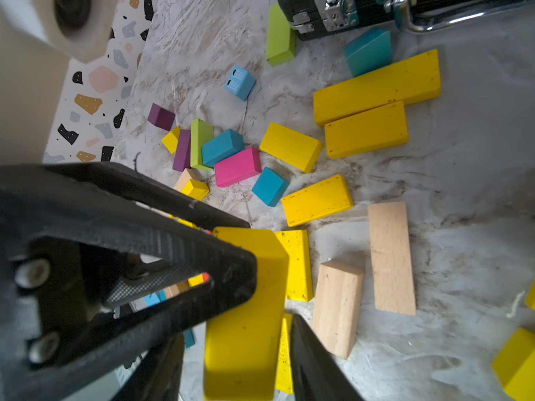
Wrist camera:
1. If the camera were level and pointing due north, would the yellow block at column 407, row 81 be toward the west or east?
East
2. To line the yellow cube at column 294, row 240 up horizontally with the yellow block at column 407, row 81 in the image, which way should it slide, left or right?
Right
